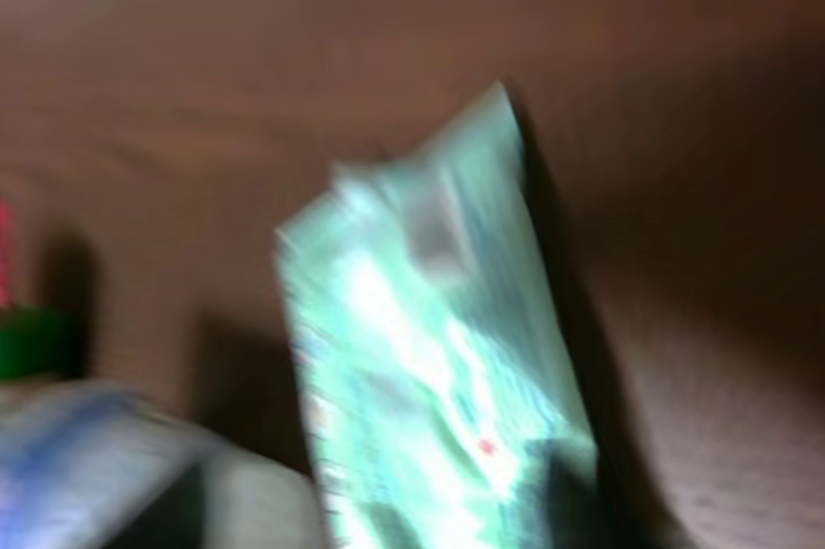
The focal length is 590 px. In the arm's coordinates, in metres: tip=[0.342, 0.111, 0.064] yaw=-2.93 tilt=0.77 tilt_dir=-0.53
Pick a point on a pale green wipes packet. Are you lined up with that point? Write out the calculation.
Pale green wipes packet: pixel (445, 408)
Where the gripper would land if it went straight down: (490, 442)
Gap right in the picture ≈ -0.012 m
Gap up in the picture ≈ 0.007 m
Picture right, in the arm's axes = (cos(yaw), sin(yaw)) = (cos(-2.93), sin(-2.93)) = (-0.978, -0.210)
Picture up, in the arm's axes = (-sin(yaw), cos(yaw)) = (0.210, -0.978)
Move = gap right × picture right + gap up × picture up = -0.012 × (-0.978, -0.210) + 0.007 × (0.210, -0.978) = (0.013, -0.004) m
Goal = tip + move = (0.342, 0.111) + (0.013, -0.004) = (0.355, 0.107) m
Length of the move = √(0.013² + (-0.004)²) = 0.014 m
Lined up (within 0.02 m)? 0.014 < 0.02, so yes
